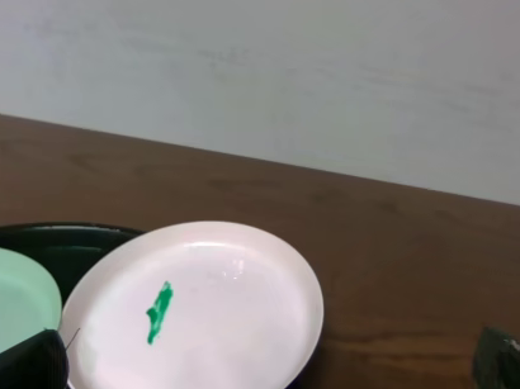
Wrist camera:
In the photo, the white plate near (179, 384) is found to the left of the gripper.
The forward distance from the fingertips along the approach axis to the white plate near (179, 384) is 5 inches.
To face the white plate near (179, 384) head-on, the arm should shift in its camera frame down.
